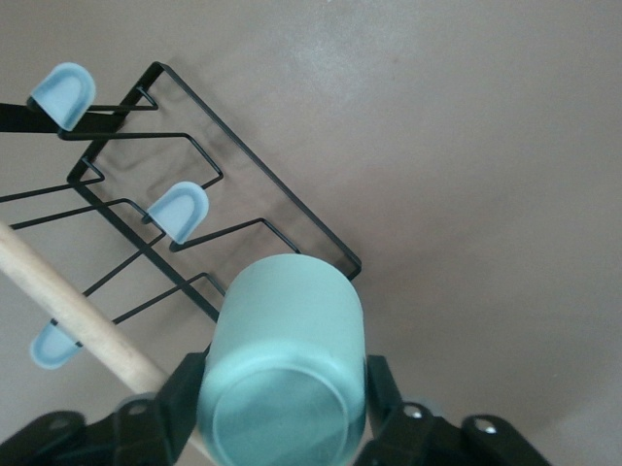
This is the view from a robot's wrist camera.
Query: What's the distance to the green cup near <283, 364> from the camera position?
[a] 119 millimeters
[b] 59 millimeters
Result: a
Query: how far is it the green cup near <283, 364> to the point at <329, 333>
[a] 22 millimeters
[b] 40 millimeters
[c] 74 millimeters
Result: a
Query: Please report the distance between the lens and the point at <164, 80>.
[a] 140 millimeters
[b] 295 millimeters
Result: b
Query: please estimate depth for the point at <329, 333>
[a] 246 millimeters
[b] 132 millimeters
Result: b
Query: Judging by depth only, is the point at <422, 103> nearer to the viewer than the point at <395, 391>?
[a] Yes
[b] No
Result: b
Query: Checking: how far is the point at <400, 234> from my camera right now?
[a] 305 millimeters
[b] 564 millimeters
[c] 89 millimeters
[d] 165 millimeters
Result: a
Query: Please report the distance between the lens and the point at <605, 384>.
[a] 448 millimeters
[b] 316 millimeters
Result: b
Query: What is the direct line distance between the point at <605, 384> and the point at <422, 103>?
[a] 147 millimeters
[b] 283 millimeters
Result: b
